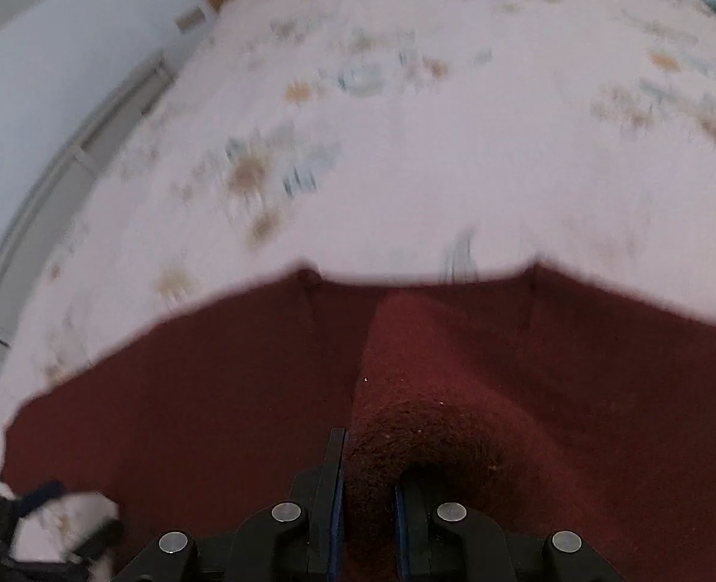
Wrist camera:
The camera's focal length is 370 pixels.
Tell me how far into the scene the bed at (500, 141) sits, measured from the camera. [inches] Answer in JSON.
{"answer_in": 12.7}
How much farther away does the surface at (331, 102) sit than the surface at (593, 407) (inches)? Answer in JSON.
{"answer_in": 12.1}
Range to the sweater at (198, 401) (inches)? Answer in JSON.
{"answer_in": 10.8}
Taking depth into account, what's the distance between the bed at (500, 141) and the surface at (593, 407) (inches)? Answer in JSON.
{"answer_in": 10.2}
